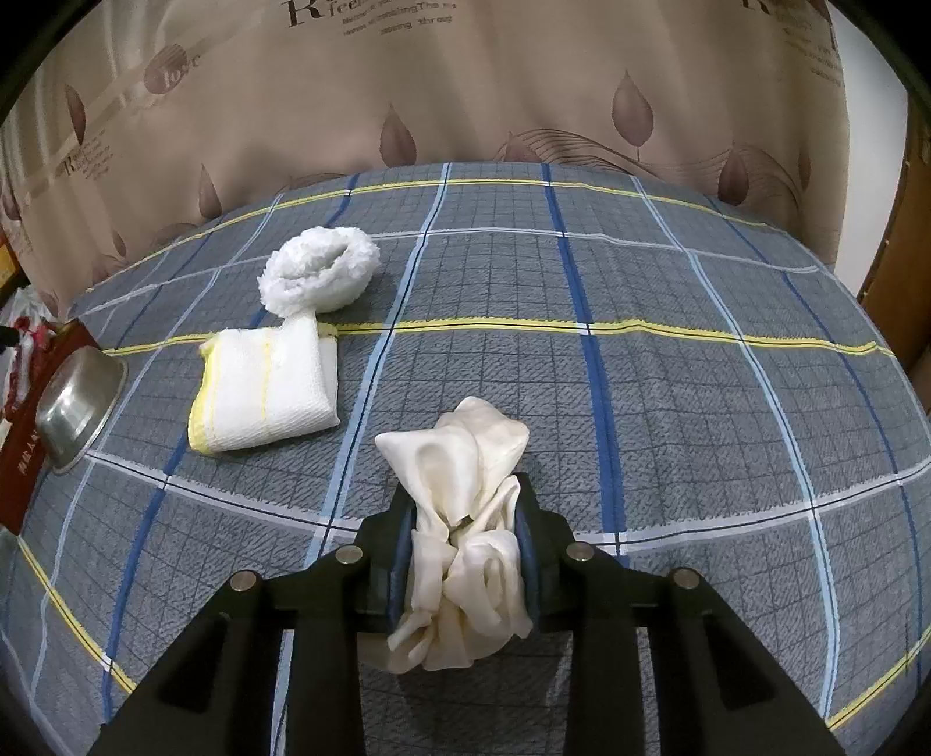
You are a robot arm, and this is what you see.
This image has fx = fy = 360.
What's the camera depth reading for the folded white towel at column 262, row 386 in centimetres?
~14.0 cm.

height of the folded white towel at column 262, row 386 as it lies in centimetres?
~2.9 cm.

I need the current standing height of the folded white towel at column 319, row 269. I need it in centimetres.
~5.0 cm.

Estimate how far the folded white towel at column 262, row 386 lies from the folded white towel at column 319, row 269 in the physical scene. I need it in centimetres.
~6.7 cm.

